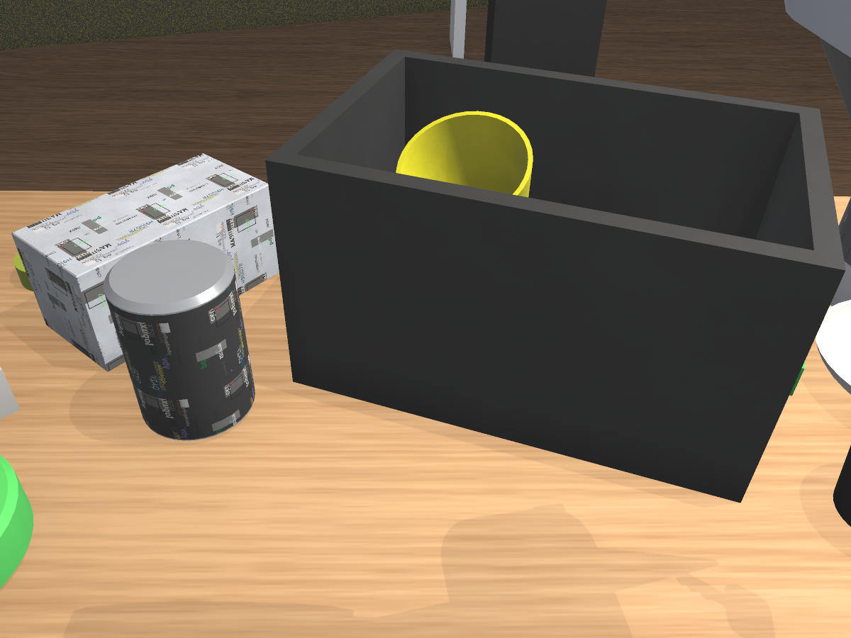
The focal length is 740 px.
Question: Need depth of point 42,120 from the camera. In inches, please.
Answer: approximately 90.4 in

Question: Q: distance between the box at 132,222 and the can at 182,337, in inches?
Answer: approximately 5.9 in

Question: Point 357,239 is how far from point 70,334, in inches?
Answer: approximately 9.9 in

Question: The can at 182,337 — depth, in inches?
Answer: approximately 16.6 in

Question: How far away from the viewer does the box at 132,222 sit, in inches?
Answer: approximately 20.7 in

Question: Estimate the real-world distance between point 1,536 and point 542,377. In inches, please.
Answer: approximately 12.0 in

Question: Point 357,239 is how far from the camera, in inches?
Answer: approximately 16.8 in

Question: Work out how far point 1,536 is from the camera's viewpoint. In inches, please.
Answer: approximately 15.1 in

